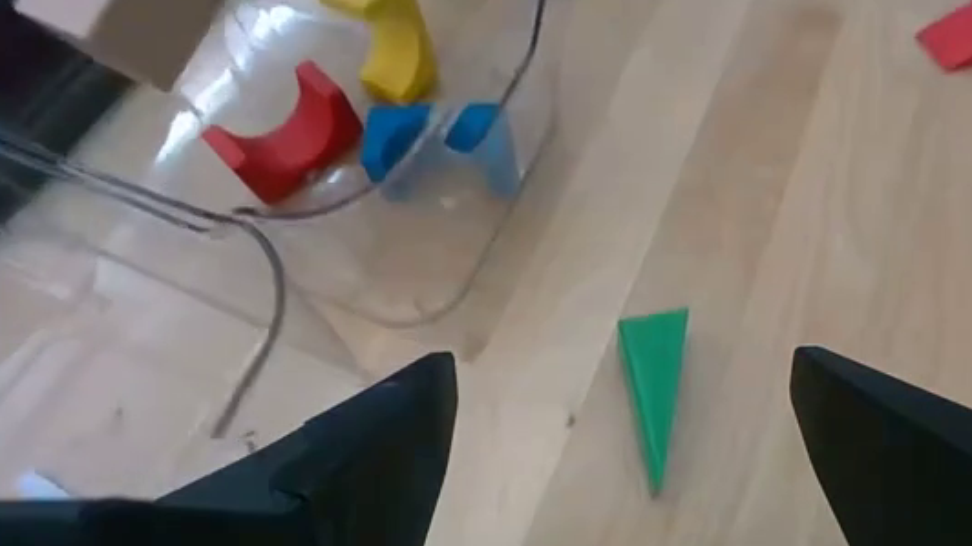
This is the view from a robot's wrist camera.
Prompt: By how much should the gripper move forward to bring its tips level with the red arch at pixel (276, 132)? (Unit: cm) Digits only.
Response: 19.4

Prompt: Determine the axial distance between the fingertips and the yellow arch at pixel (388, 41). (Unit: cm) Digits only.
Response: 21.0

Prompt: L/R offset to the green wedge at pixel (651, 397) from the tips? (Unit: cm) Digits only. Use signs: + is right.
Response: +1.9

Prompt: How much reach is still needed along the approach axis to get level with the green wedge at pixel (651, 397)? (Unit: cm) Digits only.
Response: 8.5

Prompt: Give the two-axis move, ignoring depth, that centers the gripper on the yellow arch at pixel (388, 41). (Unit: cm) Digits only. Count right and up as positive.
Response: (-9.6, +6.8)

Prompt: How far across, left or right, is the red arch at pixel (276, 132) from the jaws? (Unit: cm) Digits only. Count right as positive.
Response: -15.0

